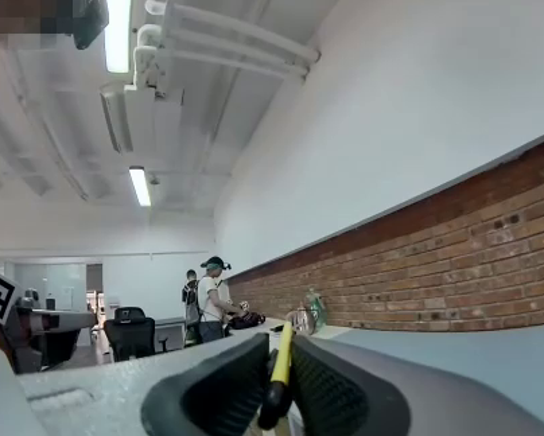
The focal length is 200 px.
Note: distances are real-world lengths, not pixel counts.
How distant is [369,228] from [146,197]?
3447 mm

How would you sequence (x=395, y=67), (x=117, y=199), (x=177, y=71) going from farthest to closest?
(x=117, y=199) > (x=177, y=71) > (x=395, y=67)

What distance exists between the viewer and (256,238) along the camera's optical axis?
2.40 metres

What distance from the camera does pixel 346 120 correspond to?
45.91 inches

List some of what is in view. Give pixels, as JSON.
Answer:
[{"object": "light blue table", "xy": [489, 357]}]

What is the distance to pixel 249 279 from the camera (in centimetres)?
298.2

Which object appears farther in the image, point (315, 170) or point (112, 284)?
point (112, 284)

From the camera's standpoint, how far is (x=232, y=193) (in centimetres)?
336.7

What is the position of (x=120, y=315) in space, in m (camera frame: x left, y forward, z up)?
(1.447, 1.553, -0.892)

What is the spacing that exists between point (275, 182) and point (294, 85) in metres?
0.92

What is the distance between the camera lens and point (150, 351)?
5.260 feet

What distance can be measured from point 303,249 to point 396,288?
86.0 centimetres

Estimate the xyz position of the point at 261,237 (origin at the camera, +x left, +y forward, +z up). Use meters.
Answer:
(0.113, 2.265, -0.216)

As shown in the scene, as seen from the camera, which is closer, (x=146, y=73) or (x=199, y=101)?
(x=146, y=73)

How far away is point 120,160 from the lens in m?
2.84

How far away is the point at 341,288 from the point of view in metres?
1.34

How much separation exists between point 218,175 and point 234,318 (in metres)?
2.32

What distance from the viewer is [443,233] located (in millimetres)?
769
